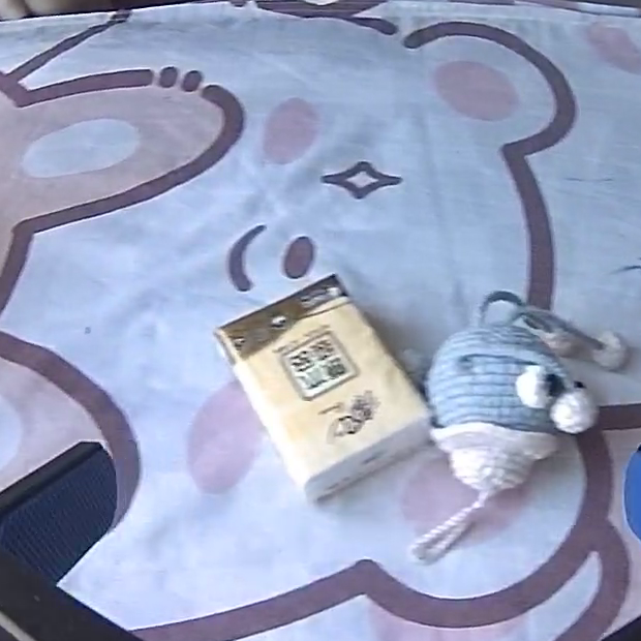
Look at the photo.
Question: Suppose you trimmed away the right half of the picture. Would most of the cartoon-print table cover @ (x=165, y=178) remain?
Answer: yes

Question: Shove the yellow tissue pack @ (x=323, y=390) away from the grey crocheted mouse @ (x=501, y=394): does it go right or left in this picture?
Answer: left

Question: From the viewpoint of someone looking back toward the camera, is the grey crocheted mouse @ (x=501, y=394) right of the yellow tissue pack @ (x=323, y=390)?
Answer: no

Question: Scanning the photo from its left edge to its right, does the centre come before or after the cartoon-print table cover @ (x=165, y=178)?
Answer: after

